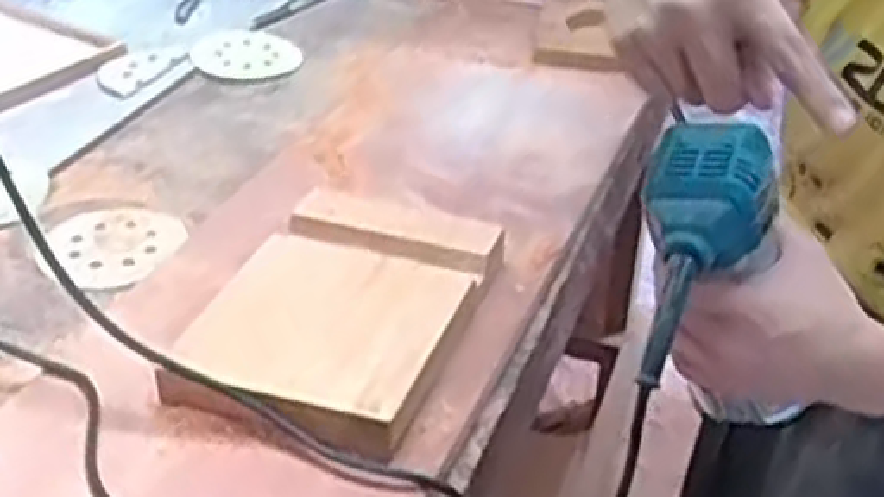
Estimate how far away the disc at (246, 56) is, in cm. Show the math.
Edge pixels: (188, 56), (304, 56)
Physical span ~ 13.3 cm
Span in pixels = 304 - 188 = 116 px
Focal length ~ 1150 px
Depth = focal length * physical span / span in pixels = 1150 * 13.3 / 116 = 131.9 cm
